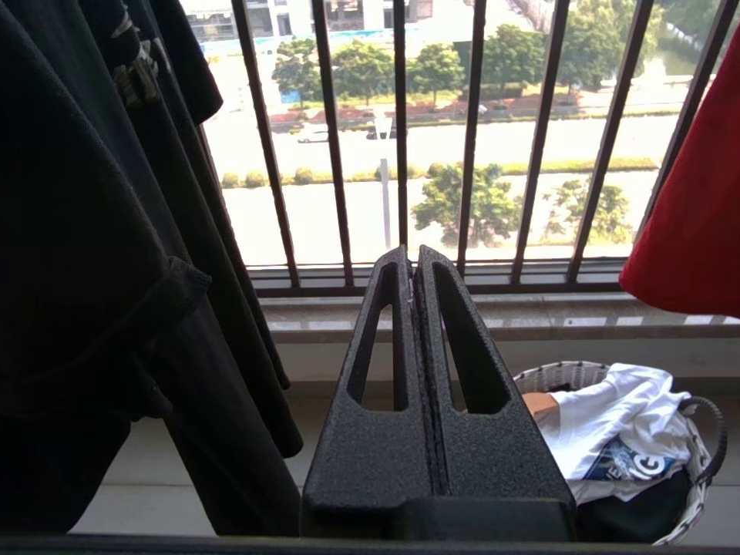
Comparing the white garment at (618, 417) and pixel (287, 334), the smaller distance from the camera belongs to the white garment at (618, 417).
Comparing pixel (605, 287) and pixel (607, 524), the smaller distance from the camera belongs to pixel (607, 524).
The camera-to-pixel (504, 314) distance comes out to 4.0 feet.
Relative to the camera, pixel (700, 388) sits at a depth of 4.3 feet.
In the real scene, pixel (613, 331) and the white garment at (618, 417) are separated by 1.1 feet, point to point.
